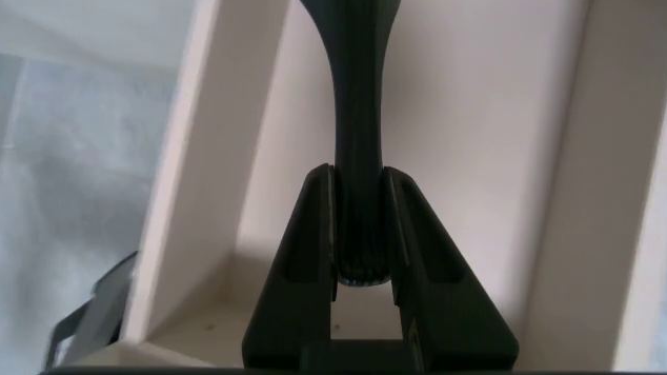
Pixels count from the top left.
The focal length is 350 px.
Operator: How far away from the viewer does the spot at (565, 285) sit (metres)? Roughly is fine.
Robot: 0.30 metres
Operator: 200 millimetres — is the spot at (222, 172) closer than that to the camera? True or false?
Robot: false
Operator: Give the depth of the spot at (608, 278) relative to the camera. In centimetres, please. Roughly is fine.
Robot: 24 centimetres
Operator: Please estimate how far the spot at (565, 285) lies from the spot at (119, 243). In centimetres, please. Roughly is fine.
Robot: 98 centimetres
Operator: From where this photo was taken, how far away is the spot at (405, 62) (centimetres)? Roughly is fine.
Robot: 39 centimetres
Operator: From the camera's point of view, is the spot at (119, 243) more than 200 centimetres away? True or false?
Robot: false
